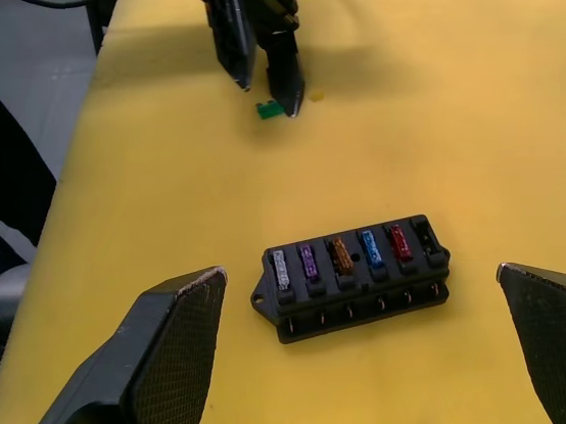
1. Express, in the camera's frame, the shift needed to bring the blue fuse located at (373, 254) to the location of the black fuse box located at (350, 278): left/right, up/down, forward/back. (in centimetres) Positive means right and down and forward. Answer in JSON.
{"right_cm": -1.1, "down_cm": 1.1, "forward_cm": -0.6}
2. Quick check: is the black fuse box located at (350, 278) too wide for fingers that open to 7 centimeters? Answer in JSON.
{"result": false}
